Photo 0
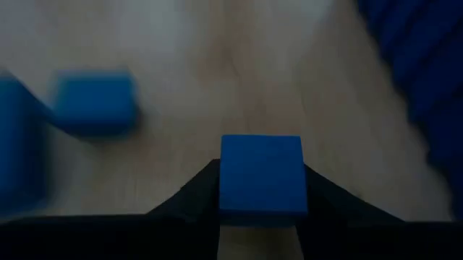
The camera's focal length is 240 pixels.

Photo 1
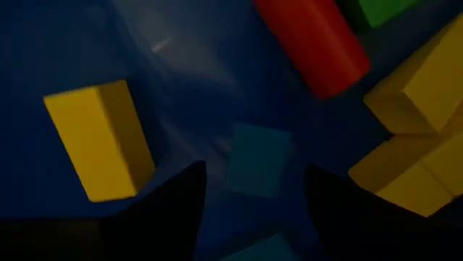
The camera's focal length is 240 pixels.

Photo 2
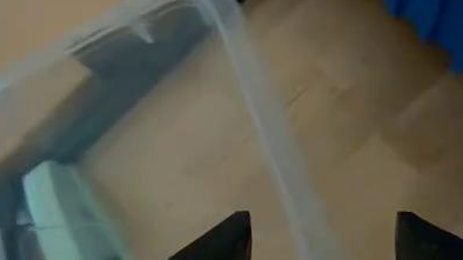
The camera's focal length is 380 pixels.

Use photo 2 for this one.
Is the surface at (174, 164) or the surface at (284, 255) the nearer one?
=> surface at (284, 255)
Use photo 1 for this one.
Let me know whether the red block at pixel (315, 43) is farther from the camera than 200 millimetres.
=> no
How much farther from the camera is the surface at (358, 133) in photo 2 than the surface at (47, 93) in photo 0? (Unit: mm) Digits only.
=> 133
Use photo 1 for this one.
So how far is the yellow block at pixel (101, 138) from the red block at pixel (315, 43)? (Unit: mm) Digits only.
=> 116
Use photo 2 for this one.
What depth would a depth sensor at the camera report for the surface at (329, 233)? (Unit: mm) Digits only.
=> 268
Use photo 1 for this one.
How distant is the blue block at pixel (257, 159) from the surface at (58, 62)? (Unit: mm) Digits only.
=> 130
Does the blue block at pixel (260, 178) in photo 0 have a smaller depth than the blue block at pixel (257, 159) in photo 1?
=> yes
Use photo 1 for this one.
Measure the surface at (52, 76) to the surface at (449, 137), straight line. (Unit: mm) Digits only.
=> 214
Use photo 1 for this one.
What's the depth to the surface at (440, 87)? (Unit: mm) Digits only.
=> 112
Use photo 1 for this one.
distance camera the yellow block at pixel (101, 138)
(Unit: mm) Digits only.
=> 121
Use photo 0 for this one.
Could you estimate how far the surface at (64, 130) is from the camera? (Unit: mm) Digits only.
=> 121
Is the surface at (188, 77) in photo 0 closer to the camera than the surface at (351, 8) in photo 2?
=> yes
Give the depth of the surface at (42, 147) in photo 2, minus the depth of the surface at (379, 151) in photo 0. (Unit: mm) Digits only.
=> 246
